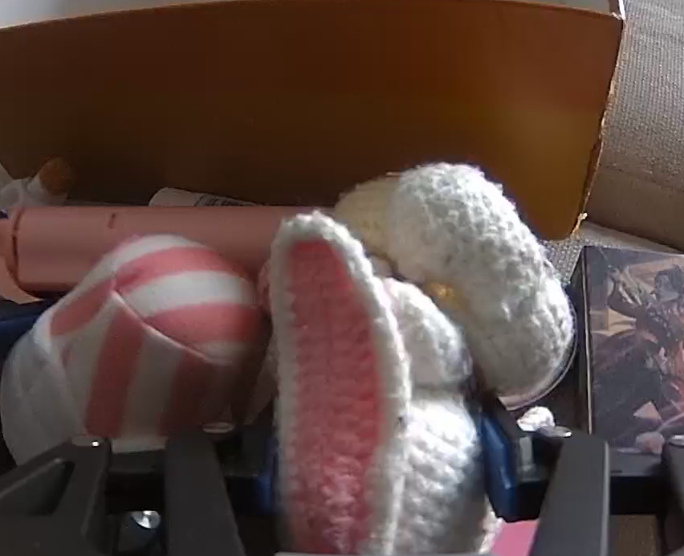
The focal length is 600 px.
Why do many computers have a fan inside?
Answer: The fan moves air over the hot parts so they don't overheat.
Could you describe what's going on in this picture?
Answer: A gripper is reaching into an open box that holds an assortment of things. Between its jaws is a white crocheted item with a long pink-lined piece, next to a soft pink-and-white striped object. A pink cylindrical item lies behind them, and a dark illustrated item is on the right.
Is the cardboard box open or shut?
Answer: Open
Depth of the orange box at pixel (318,88) from the viewer? (in mm)
Answer: 190
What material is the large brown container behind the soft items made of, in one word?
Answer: Cardboard
